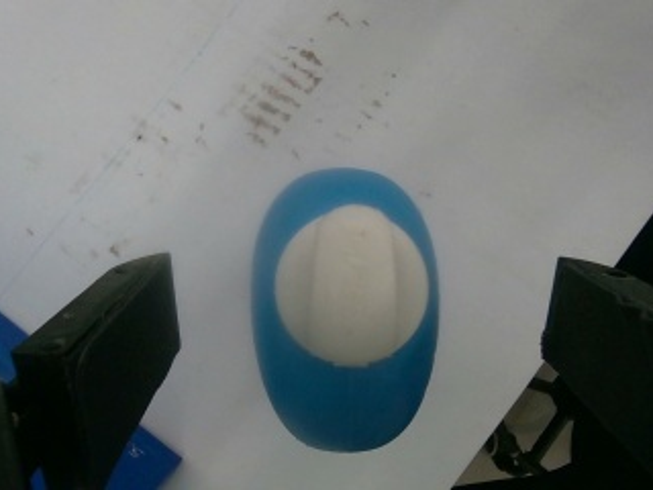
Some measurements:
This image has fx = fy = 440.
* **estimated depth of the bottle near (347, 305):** 3.4 in
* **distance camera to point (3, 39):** 11.5 in
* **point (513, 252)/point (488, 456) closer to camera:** Point (513, 252)
